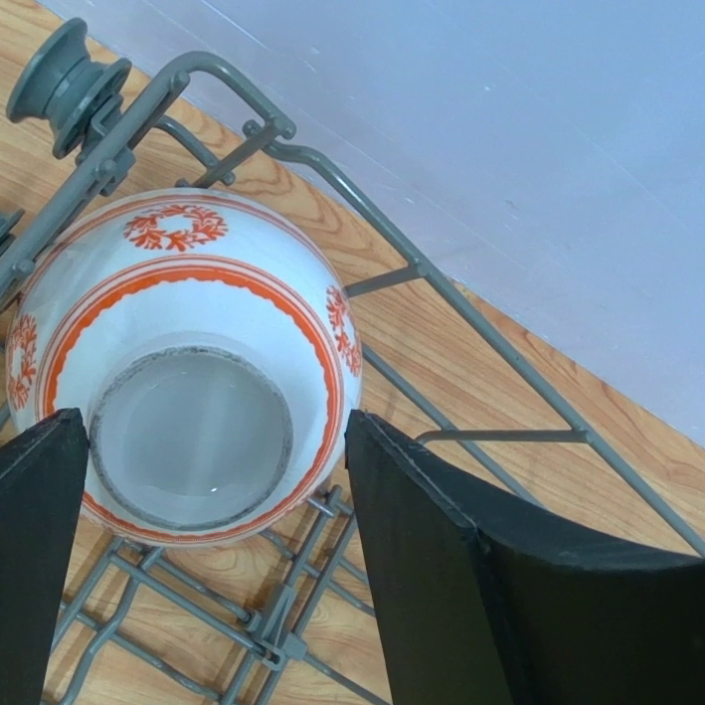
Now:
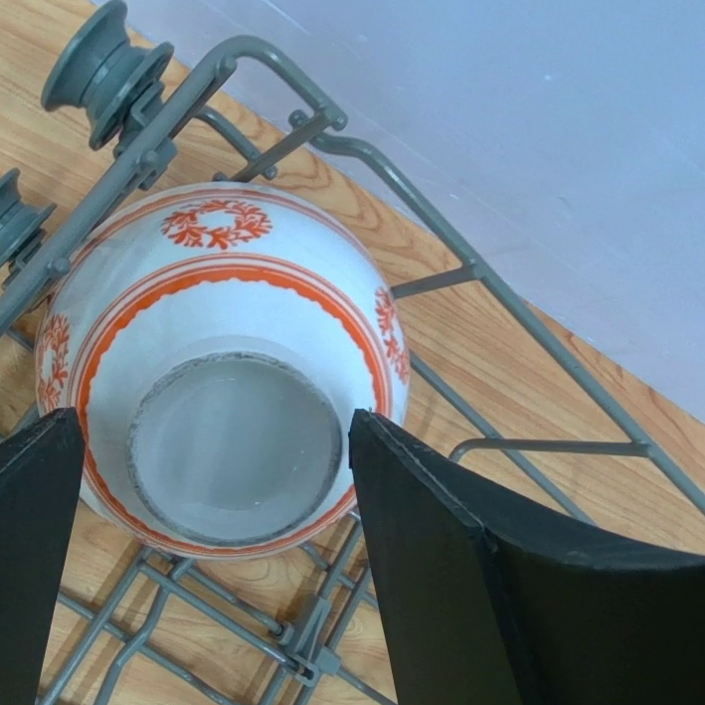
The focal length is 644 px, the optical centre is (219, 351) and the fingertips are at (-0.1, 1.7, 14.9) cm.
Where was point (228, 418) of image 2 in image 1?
[186, 409]
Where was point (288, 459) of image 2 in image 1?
[243, 447]
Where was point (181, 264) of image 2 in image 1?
[141, 266]
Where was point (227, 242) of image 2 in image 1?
[184, 244]
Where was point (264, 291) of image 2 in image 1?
[220, 290]
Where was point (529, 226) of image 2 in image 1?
[479, 228]
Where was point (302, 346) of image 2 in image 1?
[256, 340]
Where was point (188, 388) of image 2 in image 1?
[147, 381]
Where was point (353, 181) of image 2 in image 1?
[313, 186]
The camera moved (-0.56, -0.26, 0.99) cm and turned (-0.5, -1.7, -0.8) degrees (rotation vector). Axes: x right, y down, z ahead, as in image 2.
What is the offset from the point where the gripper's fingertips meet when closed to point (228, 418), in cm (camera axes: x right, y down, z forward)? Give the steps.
Match in image 1: (186, 409)
Lens distortion: small
With the camera's turn undone = (186, 409) rotated by (0.5, 1.7, 0.8) degrees = (204, 403)
Parallax in x = 204 - 228 = -24 px
Pixels from centre = 204 - 219 = -15 px
Depth = (focal length × move right - pixels from centre × move ahead) / parallax = (644 × (-0.56) - (-15) × 0.99) / (-24) = (-360.64 - (-14.85)) / (-24) = -345.79 / (-24) = 14.4 cm
Right of the camera = (x - centre x) × depth / focal length = (228 - 219) × 14.4 / 644 = 0.2 cm
Down from the camera = (y - centre y) × depth / focal length = (418 - 351) × 14.4 / 644 = 1.5 cm
Offset = (right, down, depth) - fingertips = (0.2, 1.5, 14.4) - (-0.1, 1.7, 14.9) = (0.3, -0.2, -0.5) cm
Would the fingertips close on that exact spot? yes
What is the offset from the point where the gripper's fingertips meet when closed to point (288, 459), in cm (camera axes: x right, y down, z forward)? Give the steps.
Match in image 1: (243, 447)
Lens distortion: small
With the camera's turn undone = (243, 447) rotated by (0.5, 1.7, 0.8) degrees = (261, 442)
Parallax in x = 261 - 288 = -27 px
Pixels from centre = 261 - 219 = 42 px
Depth = (focal length × move right - pixels from centre × move ahead) / parallax = (644 × (-0.56) - 42 × 0.99) / (-27) = (-360.64 - 41.58) / (-27) = -402.22 / (-27) = 14.9 cm
Right of the camera = (x - centre x) × depth / focal length = (288 - 219) × 14.9 / 644 = 1.6 cm
Down from the camera = (y - centre y) × depth / focal length = (459 - 351) × 14.9 / 644 = 2.5 cm
Offset = (right, down, depth) - fingertips = (1.6, 2.5, 14.9) - (-0.1, 1.7, 14.9) = (1.7, 0.8, 0.0) cm
Would the fingertips close on that exact spot? yes
